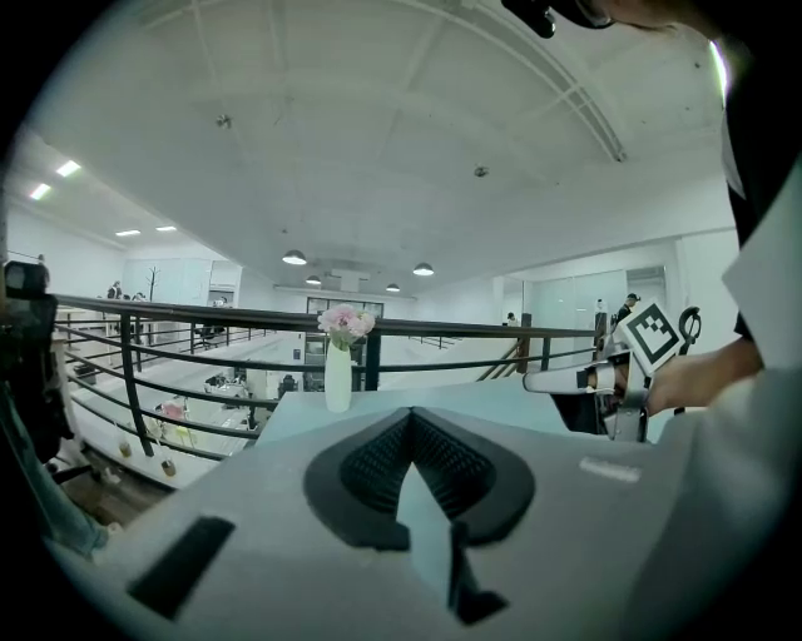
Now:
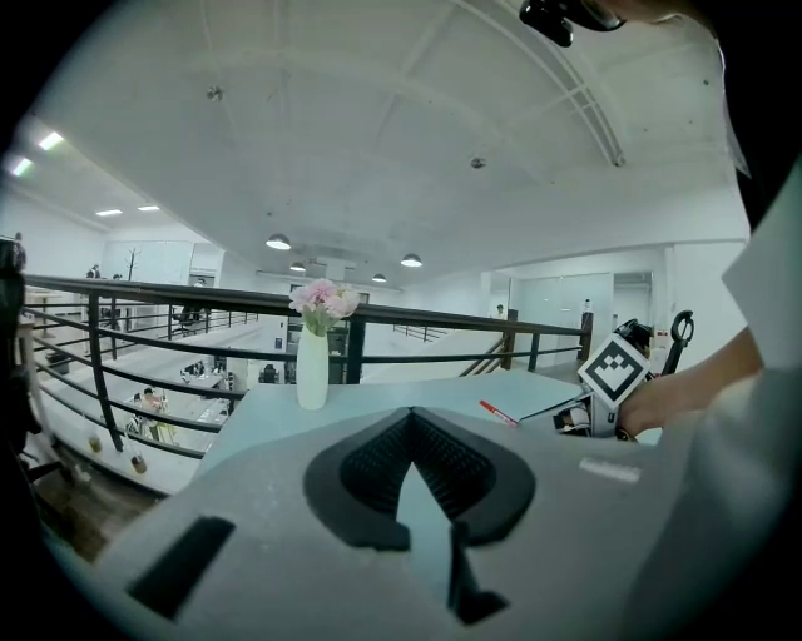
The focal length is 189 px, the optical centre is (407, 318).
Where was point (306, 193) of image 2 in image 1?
[318, 210]
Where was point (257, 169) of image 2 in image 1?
[270, 190]
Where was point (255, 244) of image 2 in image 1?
[271, 260]
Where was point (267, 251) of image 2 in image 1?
[283, 266]
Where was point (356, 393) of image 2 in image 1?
[374, 399]
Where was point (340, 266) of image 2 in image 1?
[354, 277]
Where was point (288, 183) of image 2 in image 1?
[300, 201]
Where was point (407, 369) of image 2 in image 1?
[423, 377]
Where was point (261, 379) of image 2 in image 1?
[280, 389]
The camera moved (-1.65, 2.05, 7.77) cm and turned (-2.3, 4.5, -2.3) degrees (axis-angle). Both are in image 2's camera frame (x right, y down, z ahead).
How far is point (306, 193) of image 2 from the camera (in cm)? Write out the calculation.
Same point in image 1: (318, 210)
Lens distortion: too large to triangulate
Depth by eye ≈ 325.0 cm
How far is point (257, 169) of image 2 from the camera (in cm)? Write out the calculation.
Same point in image 1: (270, 190)
Lens distortion: too large to triangulate
Depth by eye ≈ 231.4 cm
